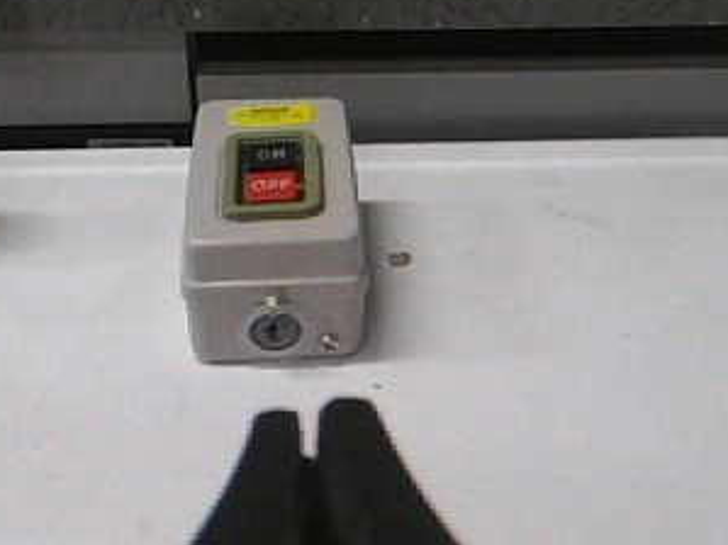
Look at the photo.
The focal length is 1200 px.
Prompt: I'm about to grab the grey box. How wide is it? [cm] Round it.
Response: Approximately 6 cm

